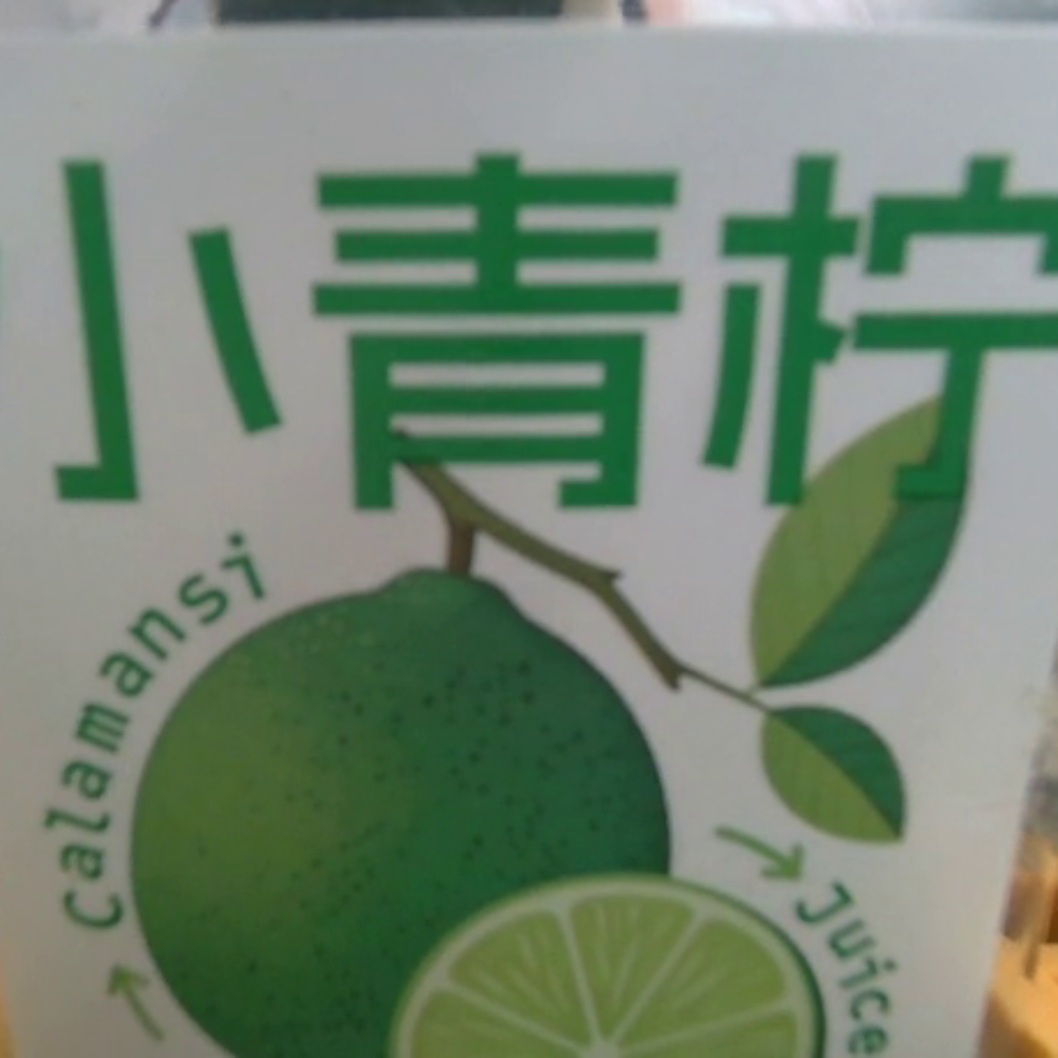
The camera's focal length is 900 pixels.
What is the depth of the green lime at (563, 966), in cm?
5.0
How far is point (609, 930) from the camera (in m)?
0.048
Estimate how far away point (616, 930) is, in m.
0.048
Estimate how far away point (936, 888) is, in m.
0.047
